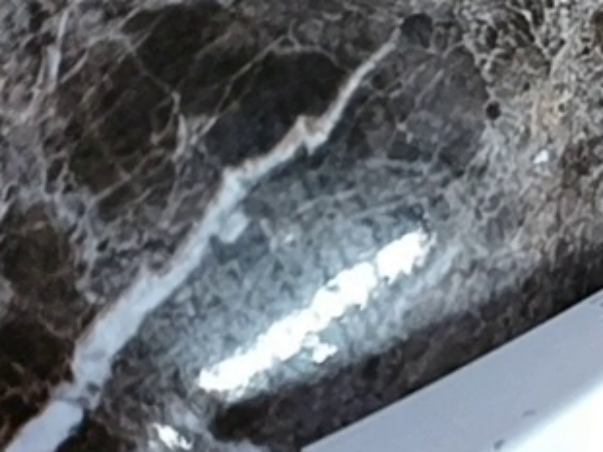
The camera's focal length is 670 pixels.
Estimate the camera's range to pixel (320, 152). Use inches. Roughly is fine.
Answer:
4 in, roughly.
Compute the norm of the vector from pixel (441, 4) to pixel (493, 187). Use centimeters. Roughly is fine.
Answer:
About 3 cm, straight-line.
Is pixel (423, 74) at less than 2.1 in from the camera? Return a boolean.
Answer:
false
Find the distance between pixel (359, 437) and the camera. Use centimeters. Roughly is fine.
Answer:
About 10 cm.
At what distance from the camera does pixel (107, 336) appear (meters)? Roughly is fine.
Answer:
Estimated at 0.08 m.
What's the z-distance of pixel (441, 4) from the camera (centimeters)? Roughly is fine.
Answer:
Somewhere near 10 cm.
